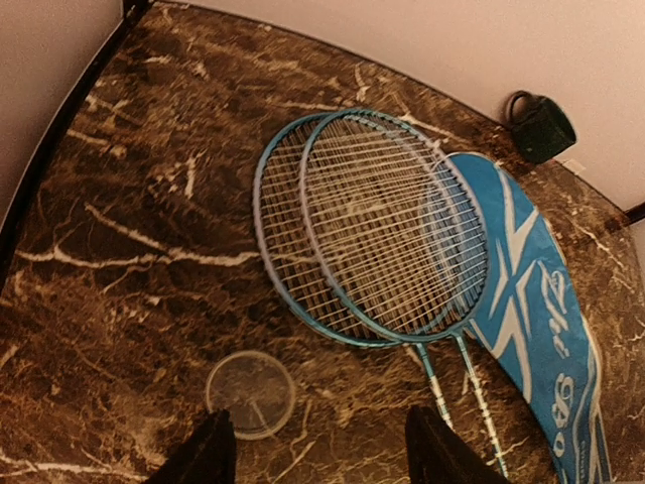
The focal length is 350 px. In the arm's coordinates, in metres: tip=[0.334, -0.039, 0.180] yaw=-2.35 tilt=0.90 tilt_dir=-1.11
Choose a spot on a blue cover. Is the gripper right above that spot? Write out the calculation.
Blue cover: pixel (529, 322)
Going straight down, the gripper lands at: (236, 402)
Error right in the picture ≈ 0.316 m
Error up in the picture ≈ 0.062 m
Picture right, in the arm's axes = (cos(yaw), sin(yaw)) = (cos(-2.35), sin(-2.35)) = (-0.703, -0.711)
Picture up, in the arm's axes = (-sin(yaw), cos(yaw)) = (0.711, -0.703)
Move = error right · picture right + error up · picture up = 0.316 · (-0.703, -0.711) + 0.062 · (0.711, -0.703) = (-0.178, -0.268) m
Target = tip + move = (0.334, -0.039) + (-0.178, -0.268) = (0.156, -0.307) m
Distance to move = √((-0.178)² + (-0.268)²) = 0.322 m
Lined up (within 0.02 m)? 0.322 ≥ 0.02, so no
